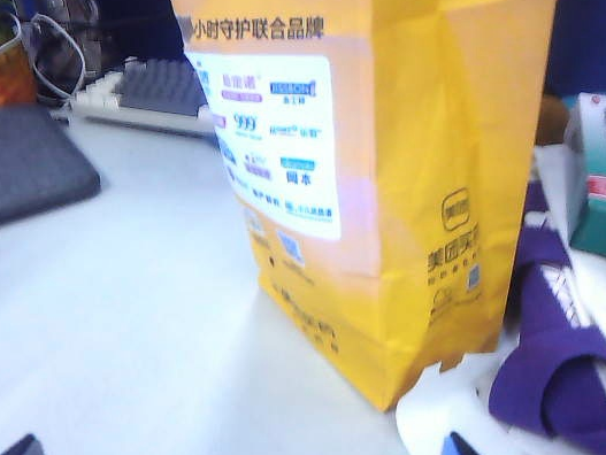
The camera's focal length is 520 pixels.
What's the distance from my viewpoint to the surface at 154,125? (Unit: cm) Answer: 66.6
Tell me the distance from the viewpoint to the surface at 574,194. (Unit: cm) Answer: 35.5
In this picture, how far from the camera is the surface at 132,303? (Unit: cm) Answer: 39.2
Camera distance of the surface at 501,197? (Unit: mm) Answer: 266
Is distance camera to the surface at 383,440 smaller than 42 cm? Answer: yes
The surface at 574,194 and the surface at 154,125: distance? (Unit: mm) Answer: 495
